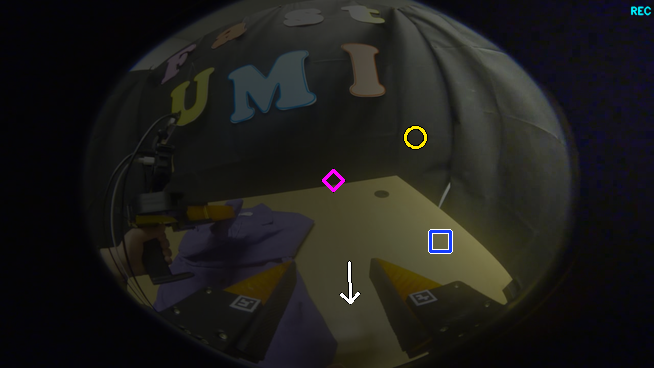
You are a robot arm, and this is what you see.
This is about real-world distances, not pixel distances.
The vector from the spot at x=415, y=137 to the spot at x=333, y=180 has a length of forty-one centimetres.
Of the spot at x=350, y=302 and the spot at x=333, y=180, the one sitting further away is the spot at x=333, y=180.
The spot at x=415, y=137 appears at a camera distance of fifty-nine centimetres.
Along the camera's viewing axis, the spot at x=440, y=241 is thirty-one centimetres out.
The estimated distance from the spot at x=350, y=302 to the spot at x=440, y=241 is twenty-six centimetres.
